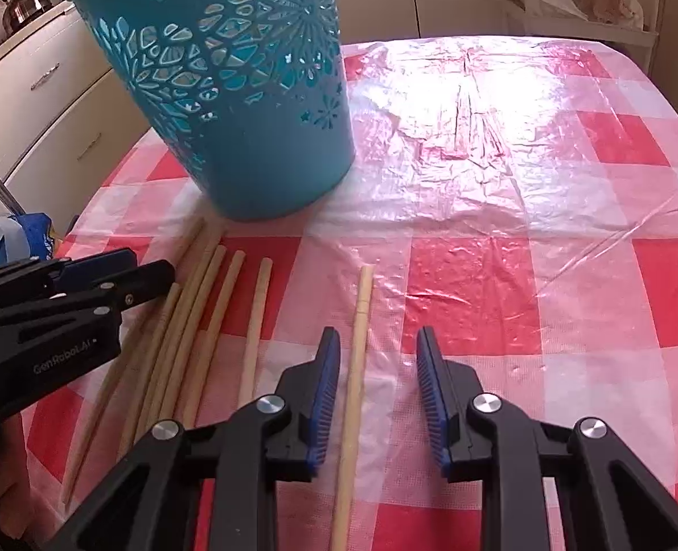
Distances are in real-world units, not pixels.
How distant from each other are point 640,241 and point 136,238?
0.978ft

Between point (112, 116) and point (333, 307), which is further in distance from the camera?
point (112, 116)

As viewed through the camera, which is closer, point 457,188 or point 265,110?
point 265,110

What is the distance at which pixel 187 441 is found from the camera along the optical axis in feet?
0.229

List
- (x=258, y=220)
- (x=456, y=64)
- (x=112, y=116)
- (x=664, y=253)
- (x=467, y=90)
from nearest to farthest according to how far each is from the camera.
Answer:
1. (x=664, y=253)
2. (x=258, y=220)
3. (x=467, y=90)
4. (x=456, y=64)
5. (x=112, y=116)

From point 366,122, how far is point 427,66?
9.5cm

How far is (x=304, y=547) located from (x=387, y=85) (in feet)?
0.946

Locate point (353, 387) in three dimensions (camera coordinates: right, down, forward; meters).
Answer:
(0.005, 0.042, 0.126)

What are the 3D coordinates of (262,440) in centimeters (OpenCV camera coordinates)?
(-1.7, 3.6, 7.0)

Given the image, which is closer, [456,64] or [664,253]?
[664,253]

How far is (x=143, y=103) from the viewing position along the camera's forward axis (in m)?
0.128

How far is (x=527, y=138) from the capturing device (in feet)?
0.569

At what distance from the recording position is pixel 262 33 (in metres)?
0.106

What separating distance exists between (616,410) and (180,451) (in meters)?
0.136

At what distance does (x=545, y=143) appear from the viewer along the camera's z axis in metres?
0.167

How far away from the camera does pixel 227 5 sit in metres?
0.091

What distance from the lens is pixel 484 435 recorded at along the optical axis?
0.067 meters

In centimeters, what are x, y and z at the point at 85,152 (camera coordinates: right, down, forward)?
(-93.6, -41.7, 96.6)

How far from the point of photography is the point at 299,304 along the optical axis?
0.504 ft

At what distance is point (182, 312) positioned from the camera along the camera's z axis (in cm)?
16.5

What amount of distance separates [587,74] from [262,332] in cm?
30.2

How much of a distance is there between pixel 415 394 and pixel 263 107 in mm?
128

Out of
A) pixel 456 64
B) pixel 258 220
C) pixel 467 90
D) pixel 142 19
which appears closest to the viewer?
pixel 142 19
